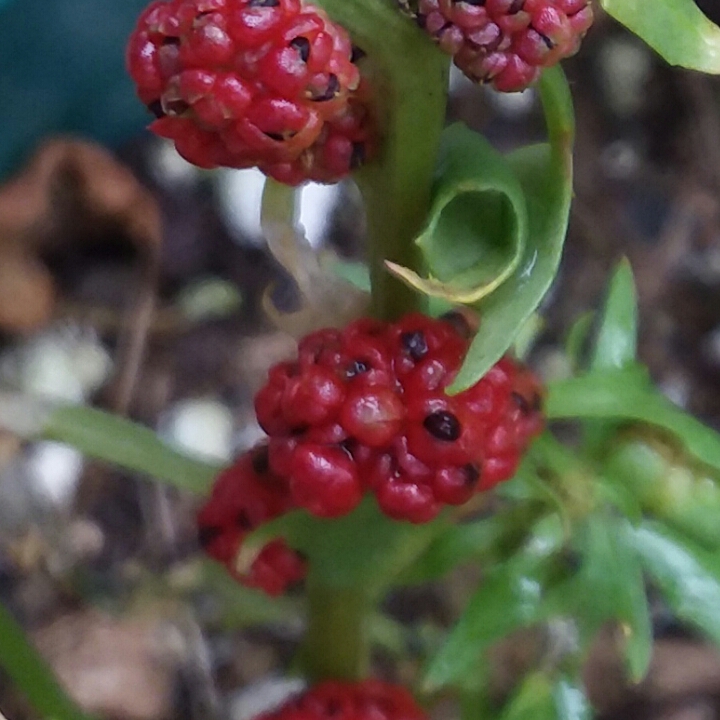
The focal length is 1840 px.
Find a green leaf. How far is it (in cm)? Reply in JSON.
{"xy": [541, 241], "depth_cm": 7.8}
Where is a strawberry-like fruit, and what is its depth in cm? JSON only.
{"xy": [393, 419], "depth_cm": 8.2}
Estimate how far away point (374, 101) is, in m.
0.078
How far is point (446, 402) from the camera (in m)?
0.083
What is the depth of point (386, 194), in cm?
8.1
